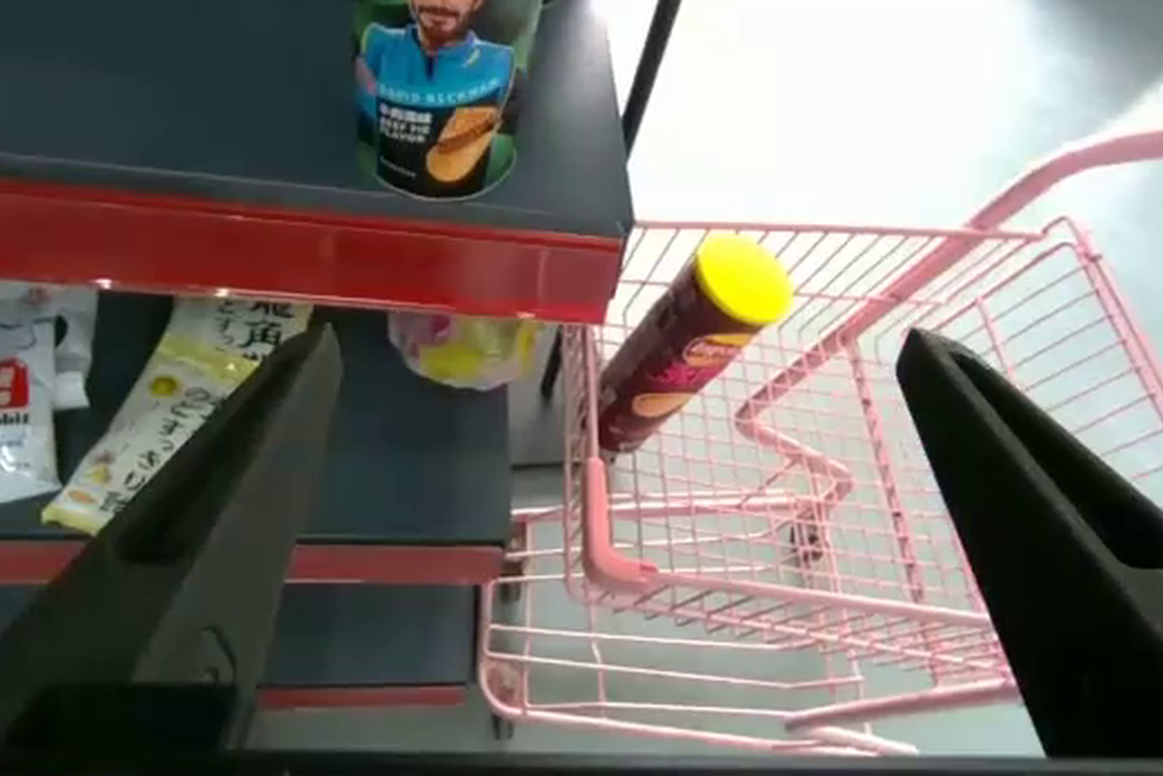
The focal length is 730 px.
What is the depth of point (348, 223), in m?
0.27
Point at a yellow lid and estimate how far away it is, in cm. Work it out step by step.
Pixel: (743, 279)
Edge pixels: (705, 242), (781, 317)
Size in pixels = √((781 - 705)² + (317 - 242)²) = 107 px
Actual size ≈ 6.5 cm
Distance = focal length × actual size / size in pixels = 730 × 6.5 / 107 = 44.3 cm
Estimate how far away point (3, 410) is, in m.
0.57
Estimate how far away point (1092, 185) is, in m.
2.19
